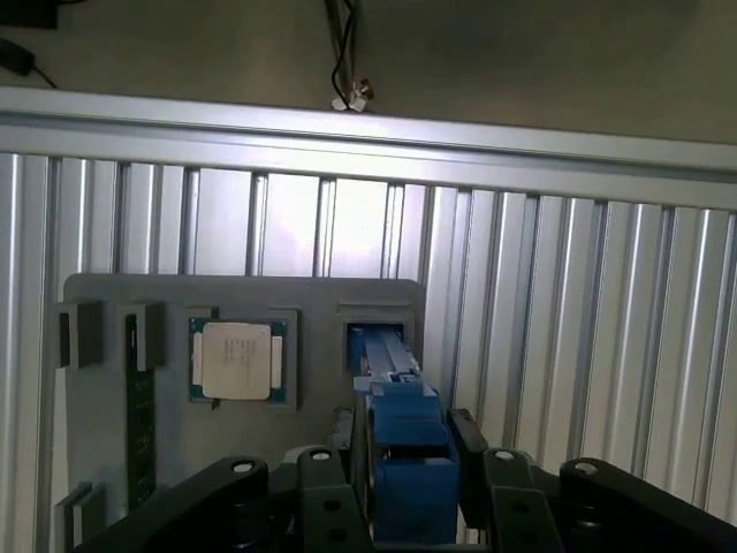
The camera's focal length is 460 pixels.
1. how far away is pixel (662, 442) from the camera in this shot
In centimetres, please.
26.9 cm.
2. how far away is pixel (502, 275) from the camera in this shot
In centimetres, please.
26.4 cm.
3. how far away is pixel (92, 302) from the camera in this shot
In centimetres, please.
24.8 cm.
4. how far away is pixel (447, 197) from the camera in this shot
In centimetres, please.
26.2 cm.
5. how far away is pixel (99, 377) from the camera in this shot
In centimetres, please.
25.9 cm.
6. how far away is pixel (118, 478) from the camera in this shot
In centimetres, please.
26.2 cm.
